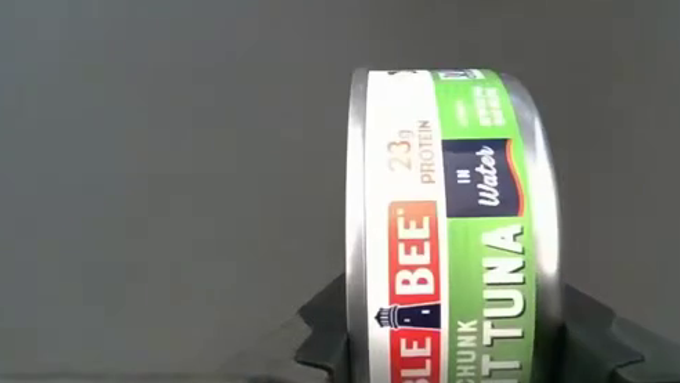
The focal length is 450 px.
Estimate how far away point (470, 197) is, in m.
0.073
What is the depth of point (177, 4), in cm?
20.1
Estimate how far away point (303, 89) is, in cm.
18.4
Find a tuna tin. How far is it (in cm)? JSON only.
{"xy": [455, 270], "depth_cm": 7.0}
